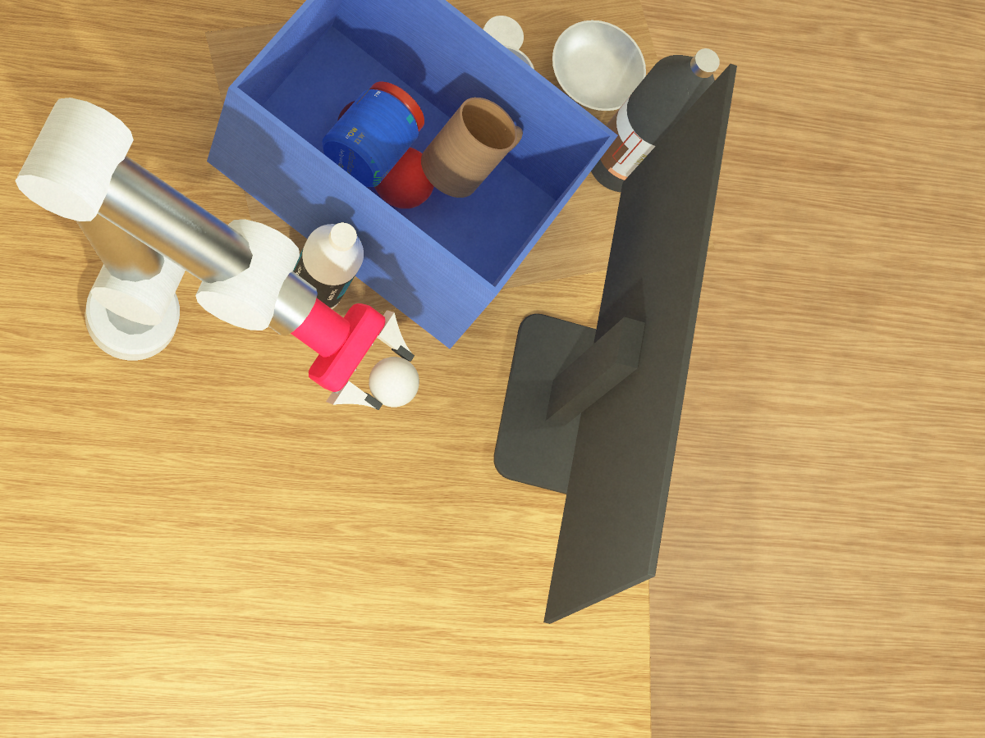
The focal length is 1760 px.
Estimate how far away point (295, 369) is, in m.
2.135
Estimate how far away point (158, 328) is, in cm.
206.8
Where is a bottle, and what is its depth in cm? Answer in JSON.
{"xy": [331, 261], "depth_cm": 201.8}
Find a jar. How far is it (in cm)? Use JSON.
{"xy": [374, 133], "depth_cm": 207.8}
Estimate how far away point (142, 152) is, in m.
2.158
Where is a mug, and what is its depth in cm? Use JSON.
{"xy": [469, 147], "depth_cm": 209.7}
